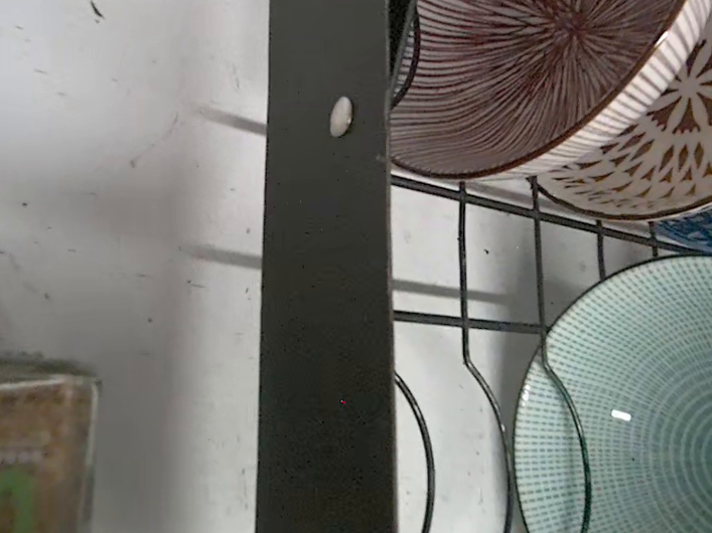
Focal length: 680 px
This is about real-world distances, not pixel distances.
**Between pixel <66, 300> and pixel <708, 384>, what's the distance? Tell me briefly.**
Somewhere around 188 mm.

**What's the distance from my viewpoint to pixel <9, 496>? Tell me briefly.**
105 mm.

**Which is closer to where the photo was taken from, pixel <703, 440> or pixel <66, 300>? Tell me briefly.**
Going with pixel <66, 300>.

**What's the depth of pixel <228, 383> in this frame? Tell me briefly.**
Pixel <228, 383> sits about 183 mm away.

